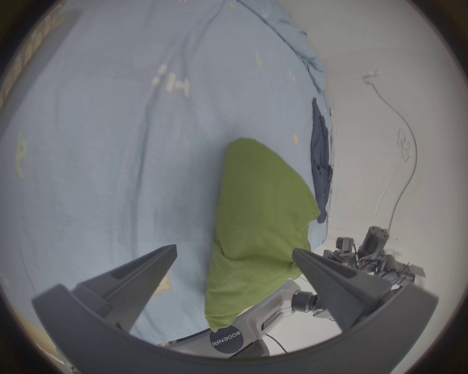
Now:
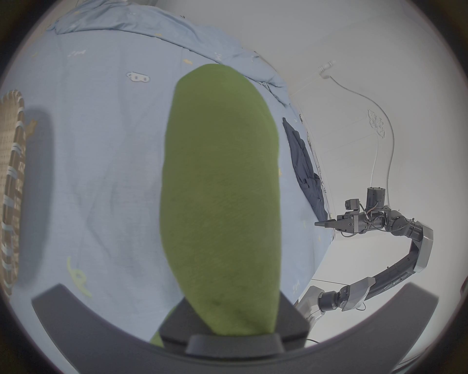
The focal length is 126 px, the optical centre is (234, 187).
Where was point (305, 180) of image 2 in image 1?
[318, 166]
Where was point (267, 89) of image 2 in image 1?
[305, 67]
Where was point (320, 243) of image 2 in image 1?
[311, 240]
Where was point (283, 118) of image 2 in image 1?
[314, 98]
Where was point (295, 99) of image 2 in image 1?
[330, 93]
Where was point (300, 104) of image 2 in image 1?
[334, 98]
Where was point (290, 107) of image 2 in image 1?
[323, 95]
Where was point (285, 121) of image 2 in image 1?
[315, 102]
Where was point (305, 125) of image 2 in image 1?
[332, 120]
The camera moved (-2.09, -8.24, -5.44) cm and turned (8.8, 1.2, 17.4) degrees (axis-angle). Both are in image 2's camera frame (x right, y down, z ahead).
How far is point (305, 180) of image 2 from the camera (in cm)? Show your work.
Match in image 1: (318, 166)
Lens distortion: too large to triangulate
Estimated depth ~ 53.6 cm
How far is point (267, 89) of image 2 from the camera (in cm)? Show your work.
Match in image 1: (305, 67)
Lens distortion: too large to triangulate
Estimated depth ~ 62.9 cm
